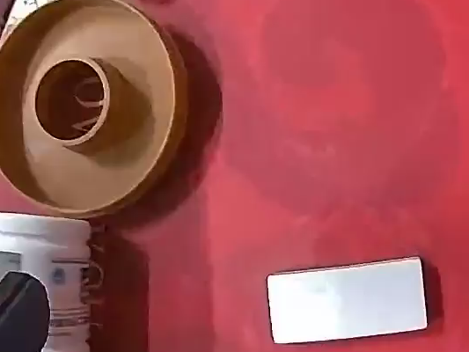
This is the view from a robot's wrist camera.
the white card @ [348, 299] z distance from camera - 6.4 in
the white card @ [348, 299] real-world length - 2.0 in
